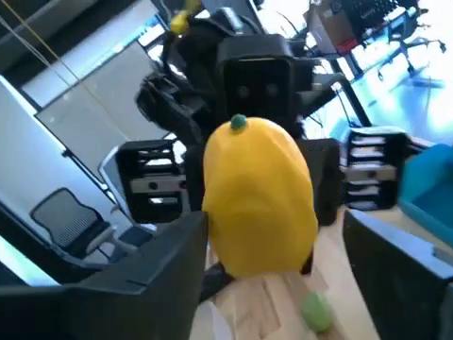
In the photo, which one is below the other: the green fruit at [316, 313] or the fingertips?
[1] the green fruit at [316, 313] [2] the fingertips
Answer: [1]
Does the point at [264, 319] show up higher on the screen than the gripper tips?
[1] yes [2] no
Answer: [2]
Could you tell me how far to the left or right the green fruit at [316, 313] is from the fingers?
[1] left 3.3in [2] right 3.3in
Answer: [2]
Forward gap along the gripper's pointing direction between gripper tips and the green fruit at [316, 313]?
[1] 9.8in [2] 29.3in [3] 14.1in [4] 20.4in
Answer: [1]
